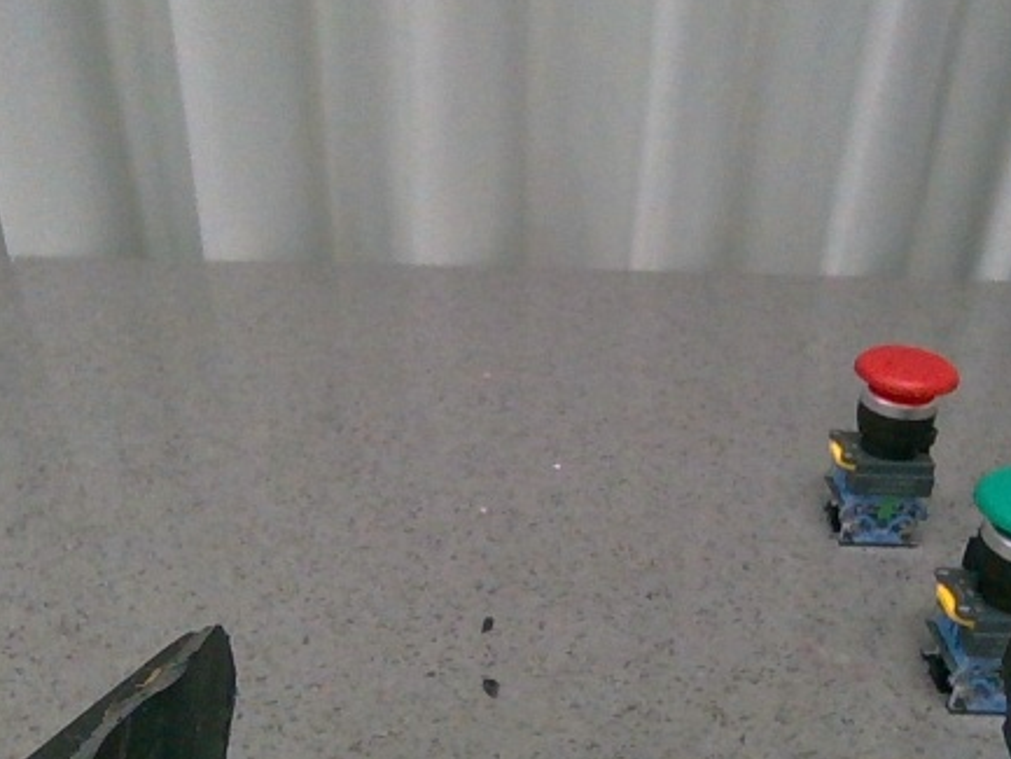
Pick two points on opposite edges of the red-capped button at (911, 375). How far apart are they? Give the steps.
Physical span ≈ 3.7 cm
Edges: (855, 367), (959, 382)
Apparent span = √((959 - 855)² + (382 - 367)²) = 105 px
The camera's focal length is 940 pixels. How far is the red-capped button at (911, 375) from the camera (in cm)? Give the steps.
Distance = focal length × physical span / apparent span = 940 × 3.7 / 105 = 33.1 cm
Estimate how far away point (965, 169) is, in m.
0.661
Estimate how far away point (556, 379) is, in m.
0.527
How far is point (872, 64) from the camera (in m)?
0.611
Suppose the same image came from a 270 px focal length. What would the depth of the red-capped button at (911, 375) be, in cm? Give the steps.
Distance = focal length × physical span / apparent span = 270 × 3.7 / 105 = 9.5 cm
